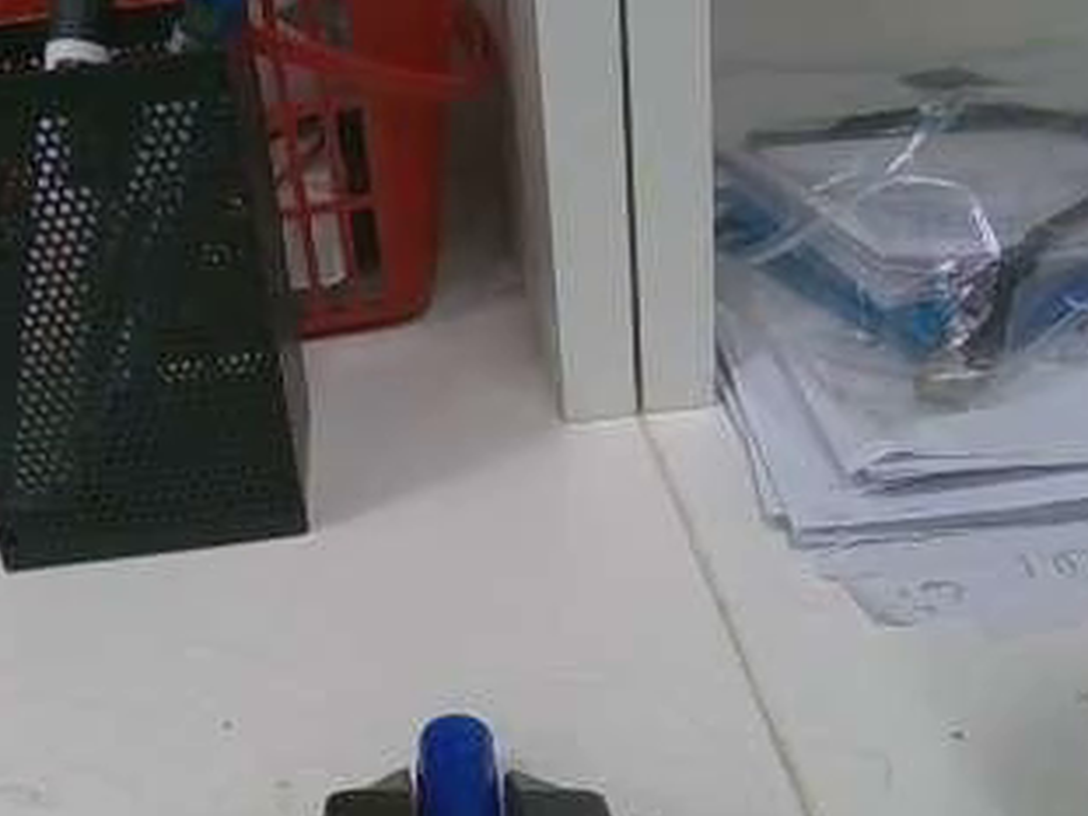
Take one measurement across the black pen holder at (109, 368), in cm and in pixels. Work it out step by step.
Real size ~ 10.7 cm
Opposite edges: (62, 70), (138, 551)
Apparent size = sqrt((138 - 62)**2 + (551 - 70)**2) = 487 px
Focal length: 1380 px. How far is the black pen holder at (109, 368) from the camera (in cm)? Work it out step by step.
Depth = focal length * real size / apparent size = 1380 * 10.7 / 487 = 30.3 cm
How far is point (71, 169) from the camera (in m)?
0.27
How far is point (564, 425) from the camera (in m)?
0.35
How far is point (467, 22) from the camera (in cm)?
41.6
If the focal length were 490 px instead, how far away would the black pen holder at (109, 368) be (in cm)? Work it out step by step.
Depth = focal length * real size / apparent size = 490 * 10.7 / 487 = 10.8 cm
